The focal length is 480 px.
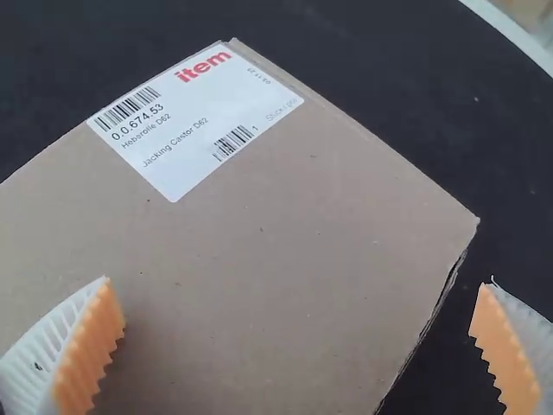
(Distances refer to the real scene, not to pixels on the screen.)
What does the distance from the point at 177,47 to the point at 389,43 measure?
0.632ft

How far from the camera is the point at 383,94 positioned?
0.349 m

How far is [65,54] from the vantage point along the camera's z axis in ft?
0.914

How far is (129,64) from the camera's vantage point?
28.9cm

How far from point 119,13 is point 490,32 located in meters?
0.428

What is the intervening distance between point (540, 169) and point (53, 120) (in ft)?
1.253

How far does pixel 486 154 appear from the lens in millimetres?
352

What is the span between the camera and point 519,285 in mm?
285

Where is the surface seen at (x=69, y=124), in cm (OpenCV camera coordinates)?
(-13.6, -5.5, 24.8)

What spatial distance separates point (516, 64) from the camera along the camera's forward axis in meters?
0.478

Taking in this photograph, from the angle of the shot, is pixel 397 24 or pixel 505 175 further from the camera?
pixel 397 24

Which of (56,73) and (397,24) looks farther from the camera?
(397,24)

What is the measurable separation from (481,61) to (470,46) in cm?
2.7

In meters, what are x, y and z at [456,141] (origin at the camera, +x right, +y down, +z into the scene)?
(0.122, -0.058, 0.347)

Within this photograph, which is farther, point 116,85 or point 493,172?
point 493,172

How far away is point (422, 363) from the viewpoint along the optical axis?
23.3cm

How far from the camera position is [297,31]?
1.196 feet

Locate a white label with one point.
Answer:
(194, 112)
